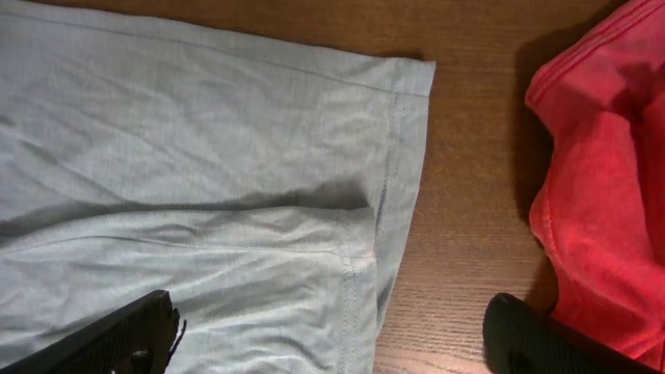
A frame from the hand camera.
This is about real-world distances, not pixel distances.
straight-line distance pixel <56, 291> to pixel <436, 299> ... 23.8cm
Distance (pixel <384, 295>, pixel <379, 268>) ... 1.7cm
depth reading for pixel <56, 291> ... 20.9cm
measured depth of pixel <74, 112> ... 20.5cm
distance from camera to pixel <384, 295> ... 21.0cm
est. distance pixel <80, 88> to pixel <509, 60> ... 26.1cm
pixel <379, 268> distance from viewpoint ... 20.9cm
